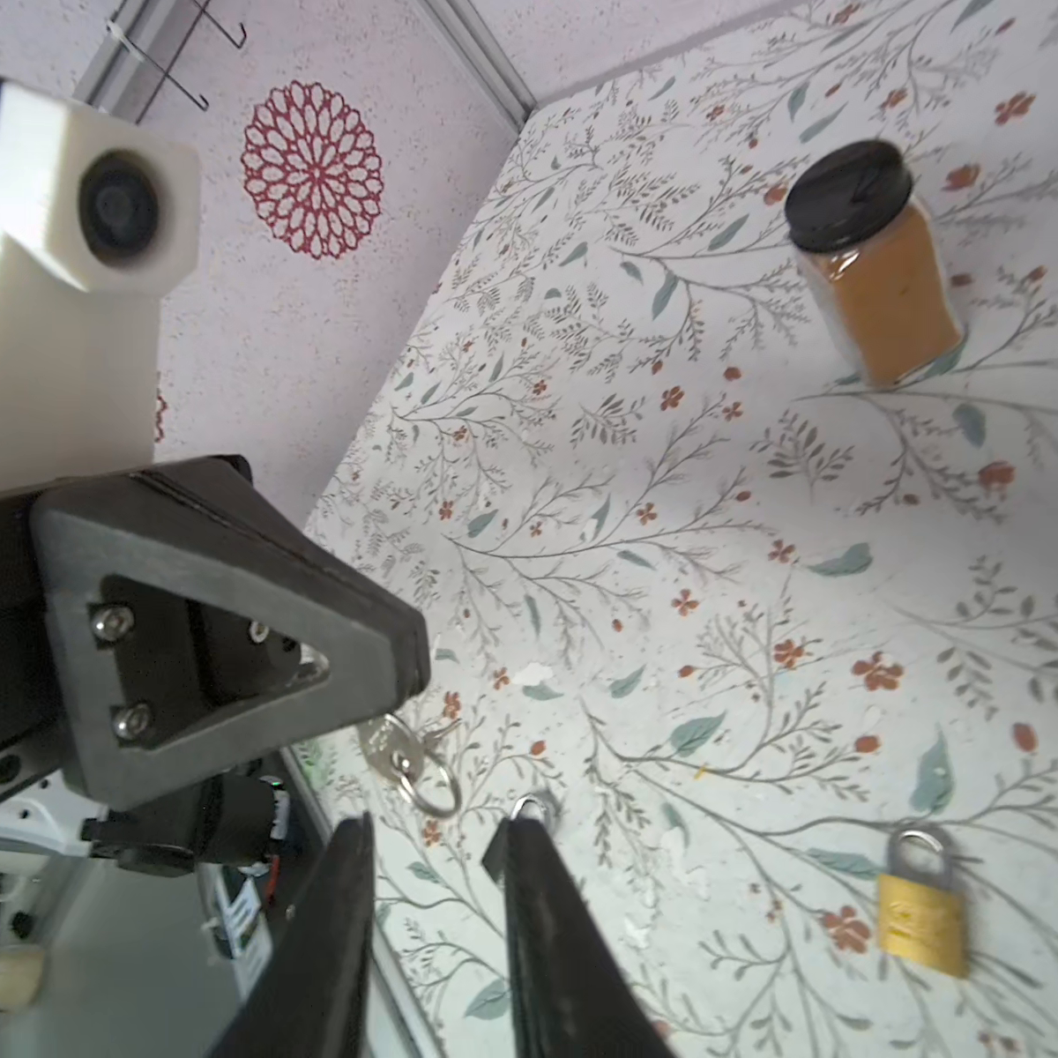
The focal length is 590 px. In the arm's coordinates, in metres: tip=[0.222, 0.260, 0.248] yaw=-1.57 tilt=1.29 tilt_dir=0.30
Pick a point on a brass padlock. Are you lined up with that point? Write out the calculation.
Brass padlock: pixel (920, 923)
Where the gripper would land if lowered vertically: (873, 956)
Offset right in the image ≈ 0.021 m
Offset up in the image ≈ 0.007 m
Image right, in the arm's axes = (cos(yaw), sin(yaw)) = (cos(-1.57), sin(-1.57)) = (0.001, -1.000)
Image up, in the arm's axes = (-sin(yaw), cos(yaw)) = (1.000, 0.001)
Move = offset right · image right + offset up · image up = 0.021 · (0.001, -1.000) + 0.007 · (1.000, 0.001) = (0.007, -0.021) m
Target = tip + move = (0.222, 0.260) + (0.007, -0.021) = (0.229, 0.239) m
Length of the move = √(0.007² + (-0.021)²) = 0.022 m
Lined up (within 0.02 m)? 0.022 ≥ 0.02, so no
